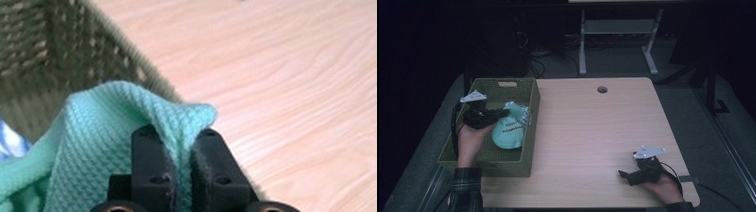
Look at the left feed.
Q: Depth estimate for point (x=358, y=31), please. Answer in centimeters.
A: 54.3 cm
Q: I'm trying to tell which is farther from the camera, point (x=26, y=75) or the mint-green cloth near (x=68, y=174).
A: point (x=26, y=75)
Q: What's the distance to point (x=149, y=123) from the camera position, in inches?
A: 4.8 in
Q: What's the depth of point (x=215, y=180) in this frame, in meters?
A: 0.082 m
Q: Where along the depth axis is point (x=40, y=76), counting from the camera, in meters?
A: 0.336 m
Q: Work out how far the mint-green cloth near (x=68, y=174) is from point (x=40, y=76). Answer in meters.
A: 0.237 m
